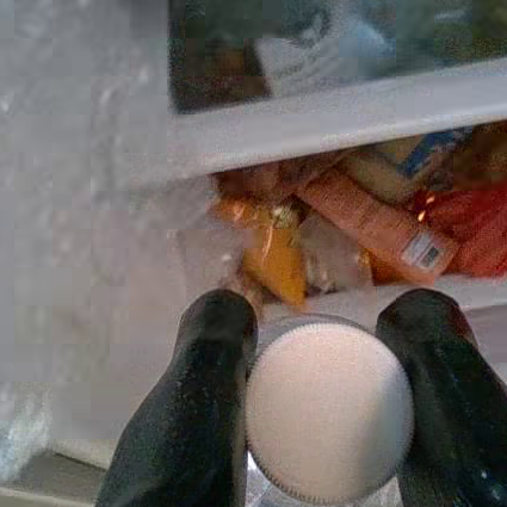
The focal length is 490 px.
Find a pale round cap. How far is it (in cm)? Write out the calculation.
Pixel: (331, 414)
Opposite edges: (329, 323), (329, 504)
Apparent size = 504 - 323 = 181 px
Physical size ≈ 2.8 cm
Depth = focal length * physical size / apparent size = 490 * 2.8 / 181 = 7.6 cm
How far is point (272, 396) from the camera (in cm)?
7.8
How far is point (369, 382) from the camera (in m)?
0.079
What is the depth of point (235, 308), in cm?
8.9
